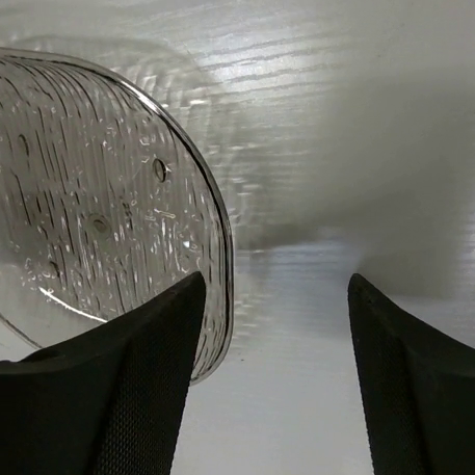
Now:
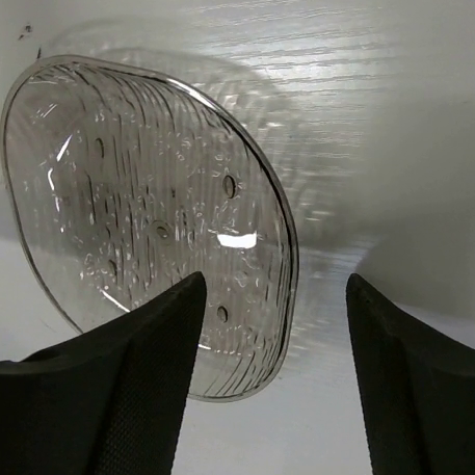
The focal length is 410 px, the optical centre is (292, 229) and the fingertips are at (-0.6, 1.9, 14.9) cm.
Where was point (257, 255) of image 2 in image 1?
[196, 237]
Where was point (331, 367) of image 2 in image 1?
[280, 340]
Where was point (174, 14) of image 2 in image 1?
out of view
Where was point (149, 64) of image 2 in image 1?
[61, 51]
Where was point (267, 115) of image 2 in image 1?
[189, 93]
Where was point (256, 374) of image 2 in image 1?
[208, 356]
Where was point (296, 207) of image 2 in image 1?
[227, 183]
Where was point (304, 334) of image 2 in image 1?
[251, 311]
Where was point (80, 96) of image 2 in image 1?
out of view
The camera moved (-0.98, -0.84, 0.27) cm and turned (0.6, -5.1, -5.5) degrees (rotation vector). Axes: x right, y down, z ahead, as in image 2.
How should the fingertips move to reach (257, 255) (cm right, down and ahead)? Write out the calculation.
Match in image 1: (196, 237)
Lens distortion: small
With the camera's turn undone = (196, 237) rotated by (-0.6, 5.1, 5.5) degrees = (233, 234)
Parallax in x = 233 - 257 = -24 px
Pixels from centre = 233 - 292 = -59 px
Depth = (focal length * move right - pixels from centre * move ahead) / parallax = (410 * (-0.98) - (-59) * 0.27) / (-24) = (-401.8 - (-15.93)) / (-24) = -385.87 / (-24) = 16.1 cm
Right of the camera = (x - centre x) * depth / focal length = (257 - 292) * 16.1 / 410 = -1.4 cm
Down from the camera = (y - centre y) * depth / focal length = (255 - 229) * 16.1 / 410 = 1.0 cm
Offset = (right, down, depth) - fingertips = (-1.4, 1.0, 16.1) - (-0.6, 1.9, 14.9) = (-0.8, -0.9, 1.2) cm
Is that point where the fingertips would close? maybe
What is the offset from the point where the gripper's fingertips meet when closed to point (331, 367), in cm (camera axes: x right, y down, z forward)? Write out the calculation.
Match in image 1: (280, 340)
Lens distortion: small
With the camera's turn undone = (280, 340) rotated by (-0.6, 5.1, 5.5) degrees = (306, 345)
Parallax in x = 306 - 331 = -25 px
Pixels from centre = 306 - 292 = 14 px
Depth = (focal length * move right - pixels from centre * move ahead) / parallax = (410 * (-0.98) - 14 * 0.27) / (-25) = (-401.8 - 3.78) / (-25) = -405.58 / (-25) = 16.2 cm
Right of the camera = (x - centre x) * depth / focal length = (331 - 292) * 16.2 / 410 = 1.5 cm
Down from the camera = (y - centre y) * depth / focal length = (367 - 229) * 16.2 / 410 = 5.5 cm
Offset = (right, down, depth) - fingertips = (1.5, 5.5, 16.2) - (-0.6, 1.9, 14.9) = (2.1, 3.6, 1.3) cm
Is that point where the fingertips would close? no
